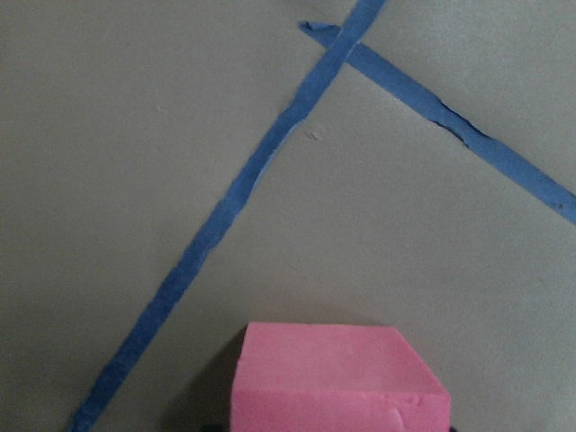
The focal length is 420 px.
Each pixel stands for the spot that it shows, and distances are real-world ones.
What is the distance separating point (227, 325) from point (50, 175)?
9.6cm

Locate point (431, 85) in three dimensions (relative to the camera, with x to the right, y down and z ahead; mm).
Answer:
(59, -53, 171)

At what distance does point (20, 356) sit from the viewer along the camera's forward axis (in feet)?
0.575

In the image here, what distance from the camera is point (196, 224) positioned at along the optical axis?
0.173 metres

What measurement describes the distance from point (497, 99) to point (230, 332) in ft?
0.485

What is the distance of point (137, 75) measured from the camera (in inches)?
6.66

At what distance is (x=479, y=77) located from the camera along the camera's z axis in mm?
171

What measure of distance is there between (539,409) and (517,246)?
73 millimetres

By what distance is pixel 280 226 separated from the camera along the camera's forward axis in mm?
174

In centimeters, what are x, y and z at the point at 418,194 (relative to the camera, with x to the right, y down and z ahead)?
(5.4, -0.8, 17.4)

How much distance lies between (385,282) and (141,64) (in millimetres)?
135

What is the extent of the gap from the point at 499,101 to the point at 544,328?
0.324ft

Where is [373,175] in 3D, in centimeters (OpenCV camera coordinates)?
(3.5, -1.6, 17.3)

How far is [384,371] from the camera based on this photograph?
0.438 ft

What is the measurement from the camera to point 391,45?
0.558 feet

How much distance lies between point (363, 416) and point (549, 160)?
0.431 feet

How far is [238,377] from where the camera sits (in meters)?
0.124

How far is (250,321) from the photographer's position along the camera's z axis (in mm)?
176
